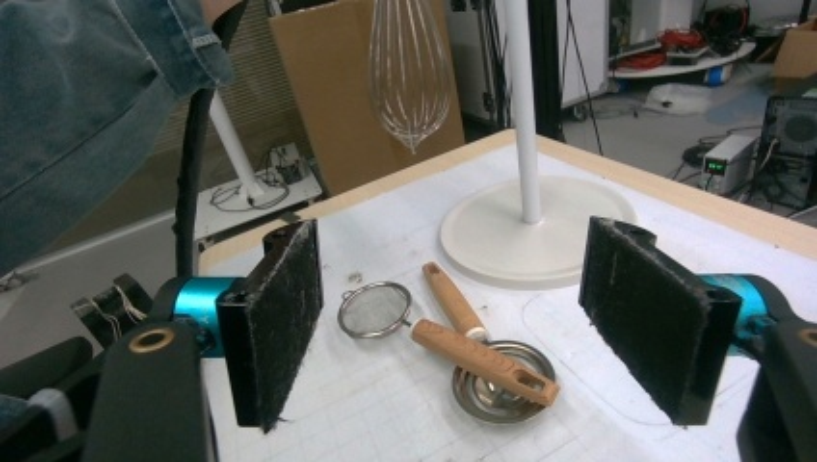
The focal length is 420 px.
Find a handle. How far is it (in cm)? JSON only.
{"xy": [480, 360], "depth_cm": 29.8}
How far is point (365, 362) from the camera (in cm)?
36.1
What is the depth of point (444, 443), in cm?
28.3
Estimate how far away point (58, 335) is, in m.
1.827
